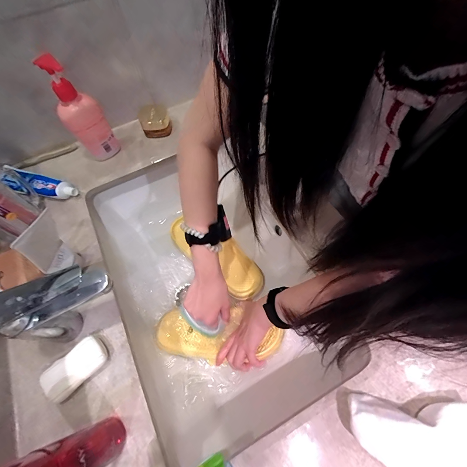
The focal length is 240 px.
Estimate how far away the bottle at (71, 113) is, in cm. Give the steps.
Edges: (33, 60), (117, 153)
True span ≈ 23.1 cm
Span in the image = √((117 - 33)² + (153 - 60)²) = 125 px
Depth = focal length × true span / span in the image = 240 × 23.1 / 125 = 44.4 cm
